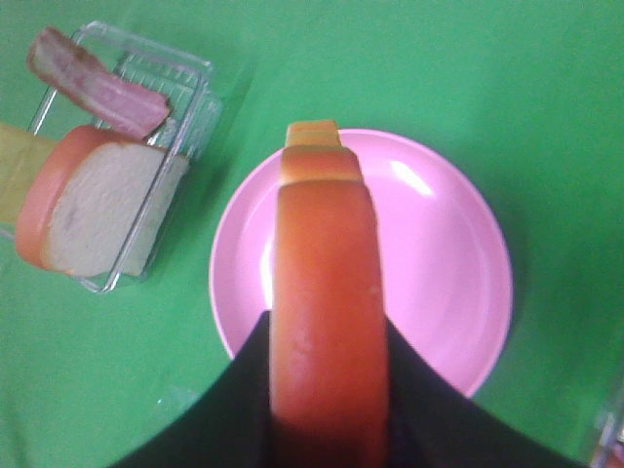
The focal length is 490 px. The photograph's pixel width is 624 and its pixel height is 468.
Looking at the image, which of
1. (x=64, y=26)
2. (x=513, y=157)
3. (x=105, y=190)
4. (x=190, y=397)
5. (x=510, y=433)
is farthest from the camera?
(x=64, y=26)

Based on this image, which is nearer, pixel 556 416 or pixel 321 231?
pixel 321 231

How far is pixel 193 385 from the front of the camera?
0.382 metres

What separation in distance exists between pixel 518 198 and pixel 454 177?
0.051m

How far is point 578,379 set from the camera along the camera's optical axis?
0.315 metres

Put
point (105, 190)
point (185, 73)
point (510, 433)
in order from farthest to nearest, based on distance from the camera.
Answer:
point (185, 73), point (105, 190), point (510, 433)

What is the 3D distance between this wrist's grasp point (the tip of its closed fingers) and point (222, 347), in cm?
27.9

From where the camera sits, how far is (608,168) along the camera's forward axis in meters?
0.330

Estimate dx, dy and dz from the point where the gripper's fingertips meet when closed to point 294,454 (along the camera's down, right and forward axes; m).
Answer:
(0.003, -0.003, -0.049)

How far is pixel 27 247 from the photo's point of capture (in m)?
0.283

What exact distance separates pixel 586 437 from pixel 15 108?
0.537 m

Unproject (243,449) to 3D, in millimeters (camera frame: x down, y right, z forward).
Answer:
(31, -9, 65)

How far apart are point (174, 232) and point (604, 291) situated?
318 millimetres

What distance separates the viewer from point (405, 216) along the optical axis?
34.1 centimetres

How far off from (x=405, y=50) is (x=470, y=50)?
4.8 cm

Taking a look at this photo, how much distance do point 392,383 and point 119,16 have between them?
0.464 metres

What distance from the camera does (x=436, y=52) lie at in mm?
370

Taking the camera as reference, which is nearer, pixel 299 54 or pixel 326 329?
pixel 326 329

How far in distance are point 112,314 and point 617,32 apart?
0.437m

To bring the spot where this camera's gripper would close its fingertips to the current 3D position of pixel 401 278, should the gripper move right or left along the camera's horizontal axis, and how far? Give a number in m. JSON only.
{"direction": "right", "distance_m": 0.061}

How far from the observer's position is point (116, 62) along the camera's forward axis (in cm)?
44.2

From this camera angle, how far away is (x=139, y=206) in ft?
1.165

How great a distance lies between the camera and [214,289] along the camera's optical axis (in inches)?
13.79

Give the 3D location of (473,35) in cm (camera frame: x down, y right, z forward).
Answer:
(-13.5, 12.0, 36.5)

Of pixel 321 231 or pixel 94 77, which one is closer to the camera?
pixel 321 231

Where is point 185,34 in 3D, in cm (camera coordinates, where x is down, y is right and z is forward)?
(-15.9, -11.0, 42.8)

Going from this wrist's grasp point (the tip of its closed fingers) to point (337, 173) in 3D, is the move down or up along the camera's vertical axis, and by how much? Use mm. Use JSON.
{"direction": "up", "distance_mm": 39}
